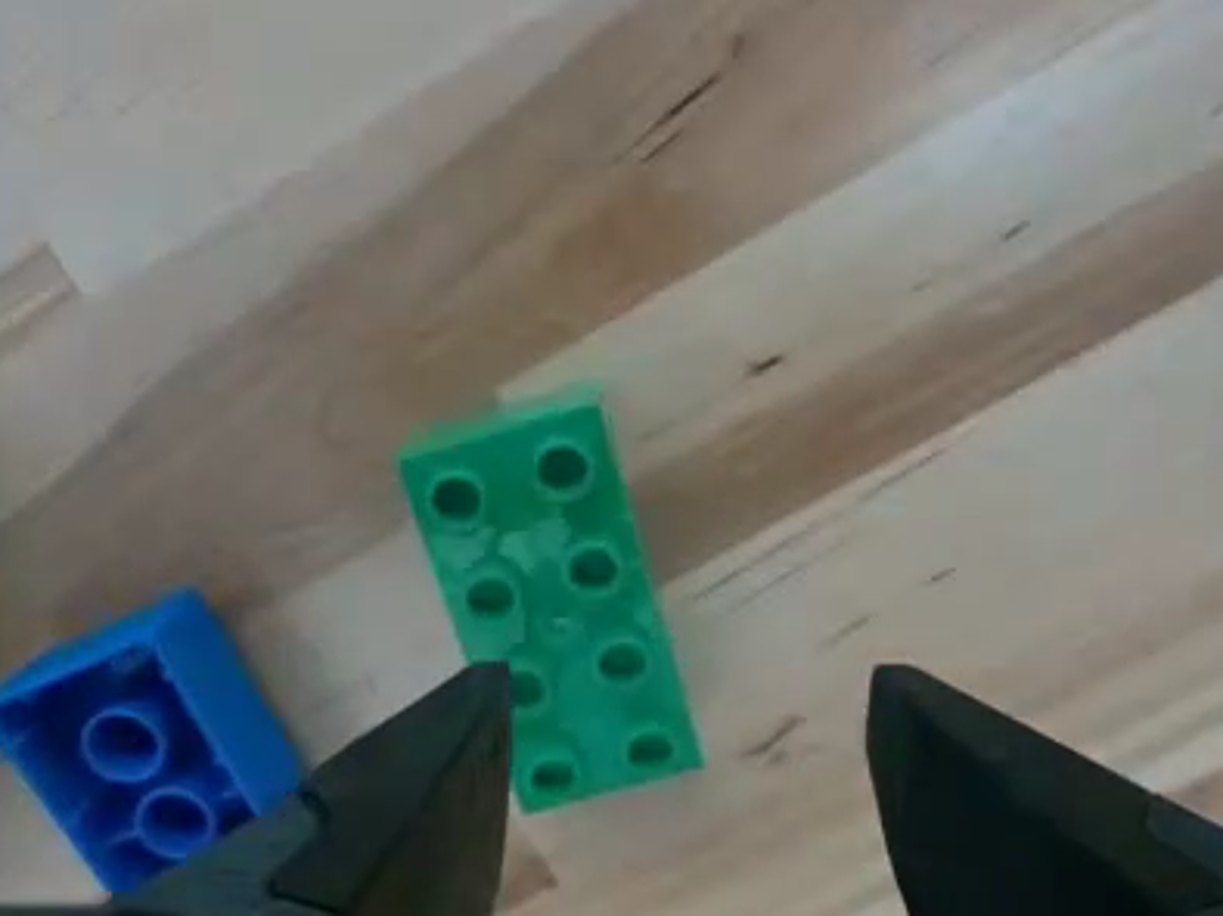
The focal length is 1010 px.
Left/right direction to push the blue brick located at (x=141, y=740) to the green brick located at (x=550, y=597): right.
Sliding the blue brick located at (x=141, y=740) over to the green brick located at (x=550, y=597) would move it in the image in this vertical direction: up.
